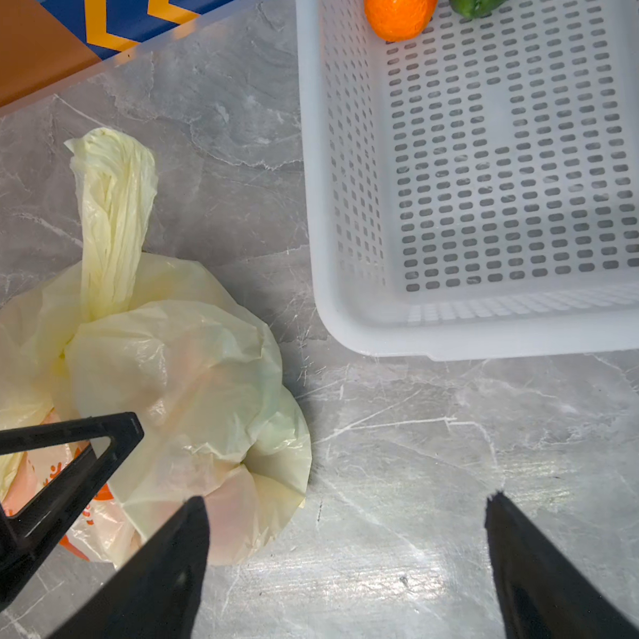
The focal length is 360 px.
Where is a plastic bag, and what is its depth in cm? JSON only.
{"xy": [133, 334], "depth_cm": 22.9}
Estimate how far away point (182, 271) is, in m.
0.28
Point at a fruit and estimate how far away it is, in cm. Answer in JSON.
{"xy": [399, 25], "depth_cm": 29.2}
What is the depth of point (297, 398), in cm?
31.3
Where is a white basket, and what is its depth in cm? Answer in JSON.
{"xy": [588, 174], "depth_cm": 26.9}
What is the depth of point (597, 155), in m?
0.27
